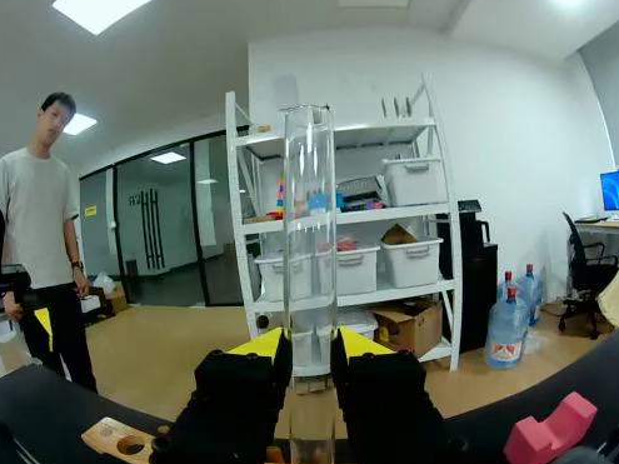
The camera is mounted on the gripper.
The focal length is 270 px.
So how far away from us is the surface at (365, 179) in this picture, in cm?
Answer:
140.0
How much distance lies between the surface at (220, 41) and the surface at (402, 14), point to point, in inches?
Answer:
61.4
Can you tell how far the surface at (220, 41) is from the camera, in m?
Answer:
1.817
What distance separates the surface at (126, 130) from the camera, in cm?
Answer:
315.4
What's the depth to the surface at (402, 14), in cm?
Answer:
145.4
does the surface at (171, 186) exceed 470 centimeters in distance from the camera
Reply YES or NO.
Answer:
NO
